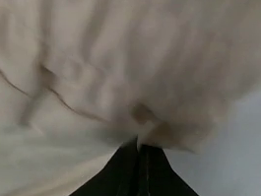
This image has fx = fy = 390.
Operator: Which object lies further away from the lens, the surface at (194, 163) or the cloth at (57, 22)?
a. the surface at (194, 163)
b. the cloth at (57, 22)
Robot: a
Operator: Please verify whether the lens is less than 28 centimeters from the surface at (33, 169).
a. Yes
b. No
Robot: a
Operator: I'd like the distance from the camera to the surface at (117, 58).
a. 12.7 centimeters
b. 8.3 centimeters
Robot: a
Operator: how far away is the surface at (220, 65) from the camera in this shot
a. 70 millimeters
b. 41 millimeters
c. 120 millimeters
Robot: c
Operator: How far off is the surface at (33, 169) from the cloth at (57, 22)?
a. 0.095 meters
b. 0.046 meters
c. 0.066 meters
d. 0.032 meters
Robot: c
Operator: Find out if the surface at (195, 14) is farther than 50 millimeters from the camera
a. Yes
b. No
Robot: a
